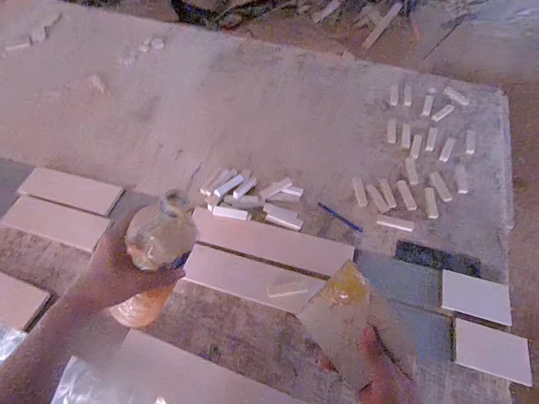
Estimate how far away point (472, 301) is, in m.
0.67
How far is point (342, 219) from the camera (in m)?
0.81
